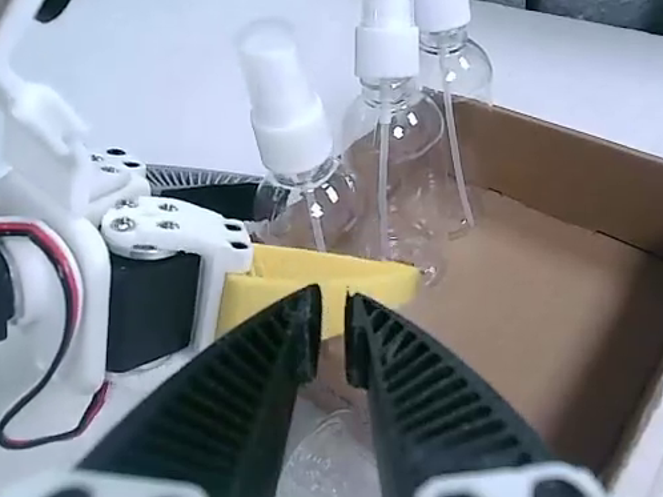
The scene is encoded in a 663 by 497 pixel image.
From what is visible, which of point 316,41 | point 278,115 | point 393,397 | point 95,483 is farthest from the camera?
point 316,41

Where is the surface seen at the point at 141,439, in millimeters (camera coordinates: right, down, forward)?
(-27, 27, 90)

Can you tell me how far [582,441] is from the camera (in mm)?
239

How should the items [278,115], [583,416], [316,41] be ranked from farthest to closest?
[316,41]
[583,416]
[278,115]

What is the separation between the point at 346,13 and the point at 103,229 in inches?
17.68

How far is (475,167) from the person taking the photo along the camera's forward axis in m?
0.31

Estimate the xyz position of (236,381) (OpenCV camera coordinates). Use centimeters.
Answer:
(-1.6, 2.2, 10.2)

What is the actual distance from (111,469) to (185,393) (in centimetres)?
1.7

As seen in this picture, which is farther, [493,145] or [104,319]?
[493,145]

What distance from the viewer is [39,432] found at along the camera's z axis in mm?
274

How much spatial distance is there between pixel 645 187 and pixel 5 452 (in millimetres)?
300

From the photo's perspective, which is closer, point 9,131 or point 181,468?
point 181,468

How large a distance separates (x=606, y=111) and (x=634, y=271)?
5.86 inches

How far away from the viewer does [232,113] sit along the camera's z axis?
0.44m

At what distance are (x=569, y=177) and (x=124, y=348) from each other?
0.727 feet

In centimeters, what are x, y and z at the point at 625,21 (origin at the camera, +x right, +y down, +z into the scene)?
(23.4, -18.0, 46.3)

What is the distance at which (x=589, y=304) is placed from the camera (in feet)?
0.92

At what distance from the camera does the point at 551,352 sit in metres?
0.27

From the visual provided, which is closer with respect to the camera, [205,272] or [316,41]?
[205,272]

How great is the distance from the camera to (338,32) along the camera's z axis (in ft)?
1.68

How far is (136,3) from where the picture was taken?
0.60 metres

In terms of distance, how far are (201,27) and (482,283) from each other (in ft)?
1.25

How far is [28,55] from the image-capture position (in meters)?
0.54
